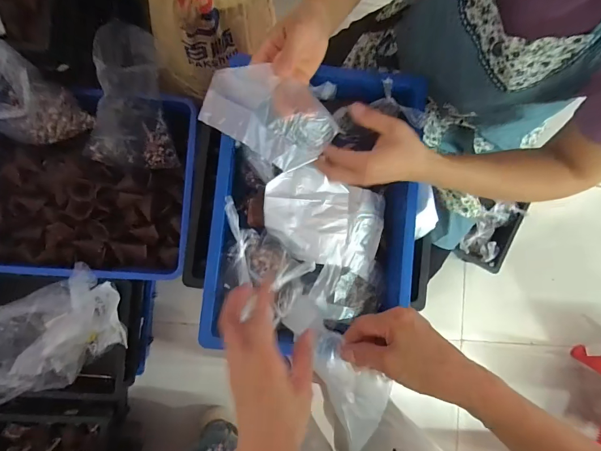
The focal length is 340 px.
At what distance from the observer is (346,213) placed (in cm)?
55.0

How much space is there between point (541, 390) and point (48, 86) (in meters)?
1.801

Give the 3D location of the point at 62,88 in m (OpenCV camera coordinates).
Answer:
(-0.586, -0.337, 0.803)

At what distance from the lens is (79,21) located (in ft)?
2.705

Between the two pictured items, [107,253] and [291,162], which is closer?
[291,162]

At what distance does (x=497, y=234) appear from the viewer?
1.180 m

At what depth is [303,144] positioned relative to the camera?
407 mm

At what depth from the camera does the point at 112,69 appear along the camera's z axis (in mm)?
771

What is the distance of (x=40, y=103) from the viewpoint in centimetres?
73.5

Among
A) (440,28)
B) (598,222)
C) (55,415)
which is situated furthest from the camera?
(598,222)

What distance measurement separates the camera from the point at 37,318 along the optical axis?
0.823 metres

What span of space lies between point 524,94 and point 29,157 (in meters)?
1.078

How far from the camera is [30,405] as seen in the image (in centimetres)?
84.1

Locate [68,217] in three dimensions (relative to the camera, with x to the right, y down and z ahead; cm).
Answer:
(-61.6, -2.0, 86.8)

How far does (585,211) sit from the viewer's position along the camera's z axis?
4.157 ft

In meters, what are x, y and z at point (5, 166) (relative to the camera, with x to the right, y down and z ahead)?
(-0.756, -0.152, 0.833)

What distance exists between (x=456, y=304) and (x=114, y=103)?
48.99 inches

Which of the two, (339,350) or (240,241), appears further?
(240,241)

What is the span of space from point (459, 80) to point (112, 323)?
0.862m

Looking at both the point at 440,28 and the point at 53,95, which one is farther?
the point at 53,95

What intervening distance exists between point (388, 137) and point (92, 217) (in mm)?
817

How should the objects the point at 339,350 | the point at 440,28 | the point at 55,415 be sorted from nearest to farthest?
the point at 339,350, the point at 440,28, the point at 55,415

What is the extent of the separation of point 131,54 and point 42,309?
26.06 inches
